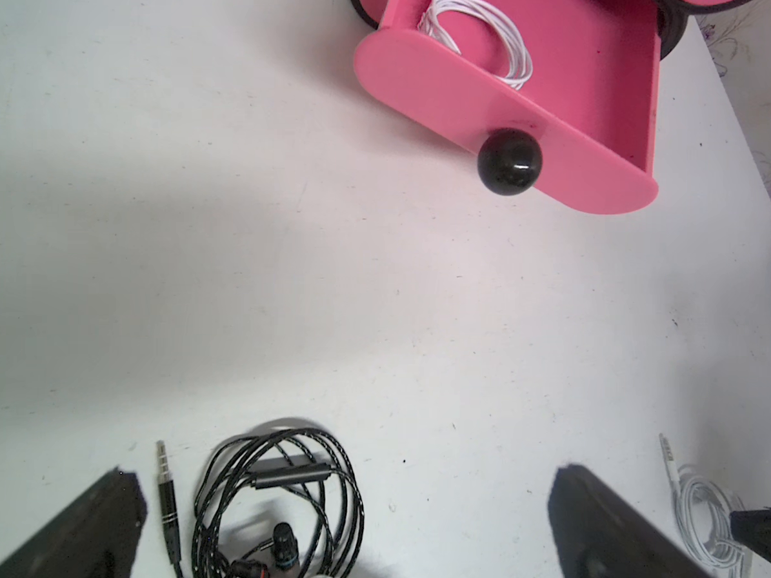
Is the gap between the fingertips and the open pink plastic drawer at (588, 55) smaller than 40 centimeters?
Yes
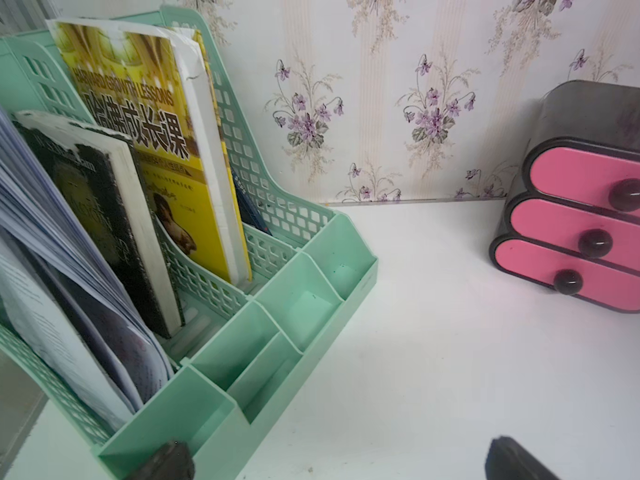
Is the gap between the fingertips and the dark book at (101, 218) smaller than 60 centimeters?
Yes
